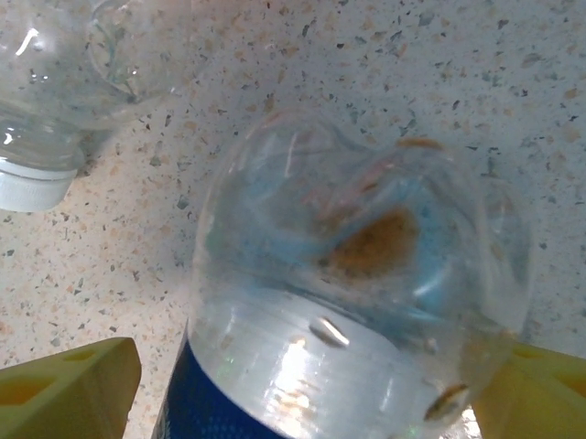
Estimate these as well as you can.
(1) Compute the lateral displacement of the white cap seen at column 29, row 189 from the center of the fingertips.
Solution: 7.7 cm left.
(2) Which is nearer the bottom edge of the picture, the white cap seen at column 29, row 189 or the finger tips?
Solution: The finger tips.
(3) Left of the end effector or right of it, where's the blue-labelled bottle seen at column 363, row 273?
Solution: Right.
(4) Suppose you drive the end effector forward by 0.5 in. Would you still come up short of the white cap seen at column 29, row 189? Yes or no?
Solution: Yes.
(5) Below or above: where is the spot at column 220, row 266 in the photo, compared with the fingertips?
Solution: Above.
